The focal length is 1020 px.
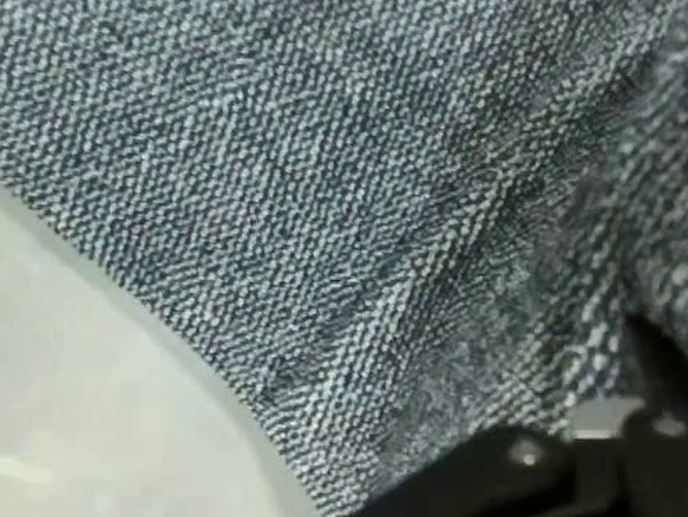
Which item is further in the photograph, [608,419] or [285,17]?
[285,17]

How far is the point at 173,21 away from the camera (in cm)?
30.3

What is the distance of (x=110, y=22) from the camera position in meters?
0.30

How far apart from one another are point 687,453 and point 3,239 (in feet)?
0.91

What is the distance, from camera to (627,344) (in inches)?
6.21

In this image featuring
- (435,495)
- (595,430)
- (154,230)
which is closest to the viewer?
(435,495)

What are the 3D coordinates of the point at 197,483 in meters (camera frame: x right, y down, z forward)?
(-0.052, 0.082, 0.385)

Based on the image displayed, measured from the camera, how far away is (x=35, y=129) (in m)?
0.32

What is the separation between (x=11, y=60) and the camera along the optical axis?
12.20 inches

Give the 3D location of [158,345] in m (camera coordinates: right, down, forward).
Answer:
(-0.061, 0.030, 0.362)

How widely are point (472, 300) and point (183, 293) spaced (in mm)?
91

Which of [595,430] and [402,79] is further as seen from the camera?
[402,79]

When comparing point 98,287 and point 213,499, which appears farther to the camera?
point 213,499

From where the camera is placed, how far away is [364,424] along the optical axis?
0.35 m

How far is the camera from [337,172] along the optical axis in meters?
0.32

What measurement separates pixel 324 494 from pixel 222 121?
13.6 centimetres

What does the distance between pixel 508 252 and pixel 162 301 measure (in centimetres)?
11.0

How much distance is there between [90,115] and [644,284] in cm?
20.3

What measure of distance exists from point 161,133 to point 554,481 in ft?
0.74

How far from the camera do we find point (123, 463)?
0.38m

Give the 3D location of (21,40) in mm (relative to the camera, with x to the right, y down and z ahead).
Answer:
(-89, -61, 308)

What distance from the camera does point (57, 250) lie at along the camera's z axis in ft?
1.14

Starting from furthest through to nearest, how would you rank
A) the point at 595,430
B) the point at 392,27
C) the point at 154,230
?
1. the point at 154,230
2. the point at 392,27
3. the point at 595,430
